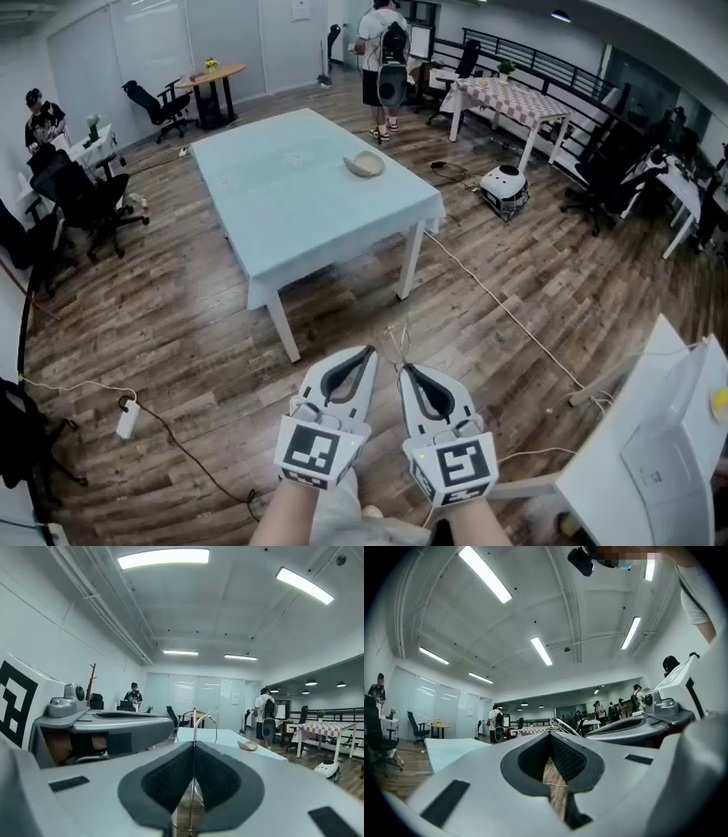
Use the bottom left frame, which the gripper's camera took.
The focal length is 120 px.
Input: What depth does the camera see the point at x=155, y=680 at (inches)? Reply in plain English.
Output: The point at x=155, y=680 has a depth from the camera of 193.6 in.
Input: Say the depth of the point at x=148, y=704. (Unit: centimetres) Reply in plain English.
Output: The depth of the point at x=148, y=704 is 479.0 cm.
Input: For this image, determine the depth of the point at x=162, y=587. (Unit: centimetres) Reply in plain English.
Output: The depth of the point at x=162, y=587 is 220.8 cm.
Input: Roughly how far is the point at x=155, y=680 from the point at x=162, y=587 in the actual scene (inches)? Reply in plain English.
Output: The distance of the point at x=155, y=680 from the point at x=162, y=587 is about 132.3 in.
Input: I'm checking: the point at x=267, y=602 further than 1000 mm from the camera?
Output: Yes
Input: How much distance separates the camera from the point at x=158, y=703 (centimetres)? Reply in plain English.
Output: The depth of the point at x=158, y=703 is 476.5 cm.
